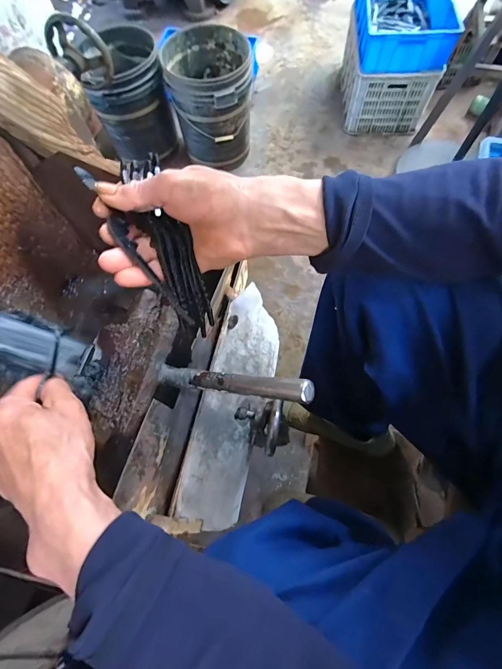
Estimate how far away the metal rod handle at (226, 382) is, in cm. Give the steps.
Edges: (158, 376), (314, 393)
True span ≈ 15.0 cm
Apparent span = sqrt((314 - 158)^2 + (393 - 376)^2) = 157 px
Focal length ≈ 330 px
Depth = focal length * true span / apparent span = 330 * 15.0 / 157 = 31.5 cm
